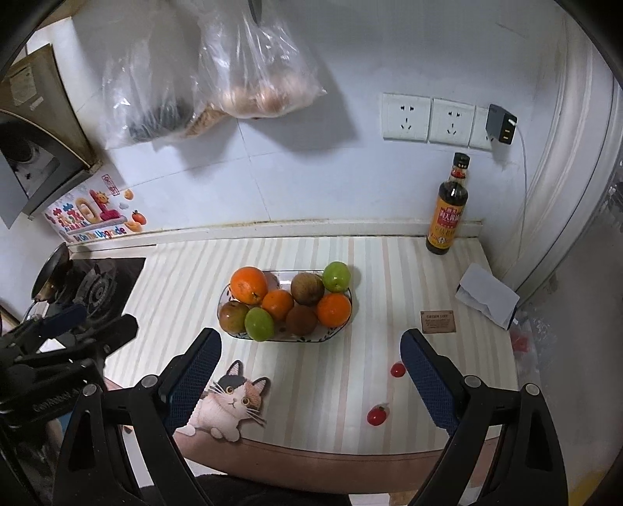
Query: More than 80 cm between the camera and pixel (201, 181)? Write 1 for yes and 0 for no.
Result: 0
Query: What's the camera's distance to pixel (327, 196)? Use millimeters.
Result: Estimated at 514 mm.
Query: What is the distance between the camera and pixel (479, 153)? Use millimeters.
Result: Around 354 mm.
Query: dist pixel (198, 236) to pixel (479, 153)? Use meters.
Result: Looks like 0.734 m.
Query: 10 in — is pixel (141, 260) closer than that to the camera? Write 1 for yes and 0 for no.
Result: 0
